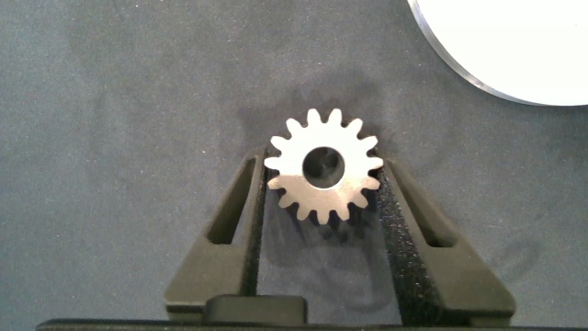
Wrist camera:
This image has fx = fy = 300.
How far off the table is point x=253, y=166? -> 1.8 cm
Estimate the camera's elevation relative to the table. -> 13.0 cm
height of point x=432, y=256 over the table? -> 6.1 cm
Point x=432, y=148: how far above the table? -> 0.0 cm
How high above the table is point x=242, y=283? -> 6.7 cm
